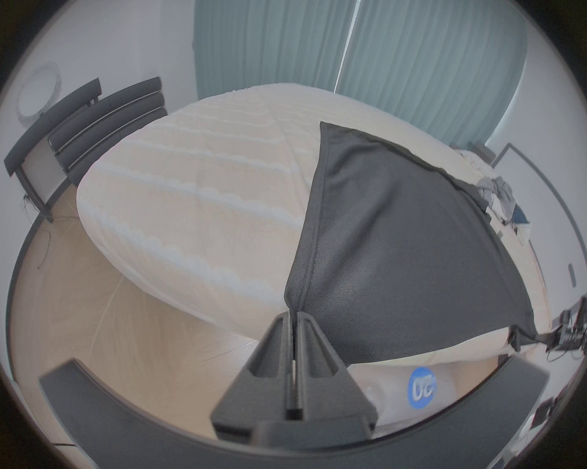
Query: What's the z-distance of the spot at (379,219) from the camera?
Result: I'd estimate 176 mm.
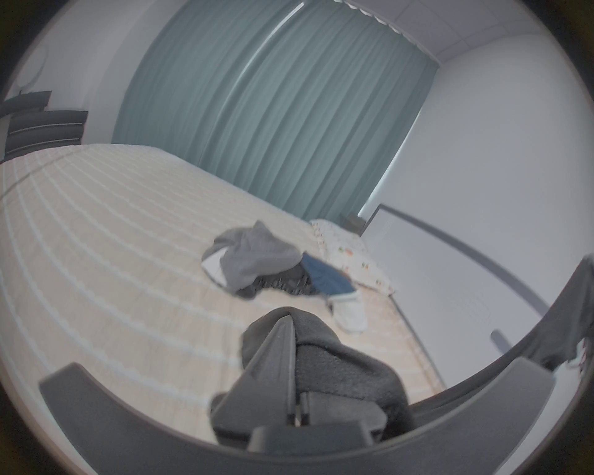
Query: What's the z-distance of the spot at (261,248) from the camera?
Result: I'd estimate 392 mm.
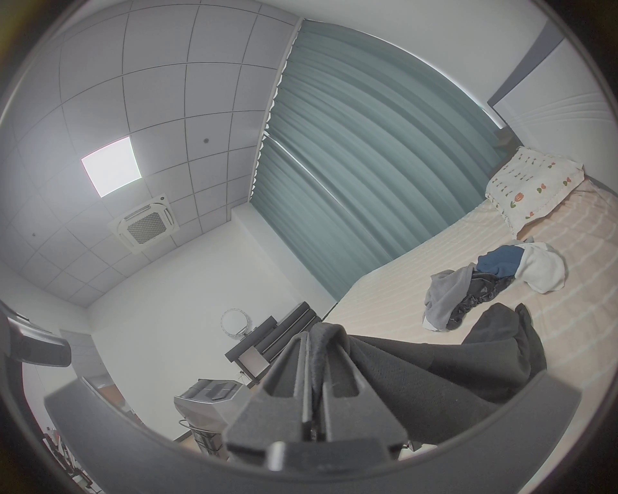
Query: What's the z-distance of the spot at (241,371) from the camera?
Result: I'd estimate 2346 mm.
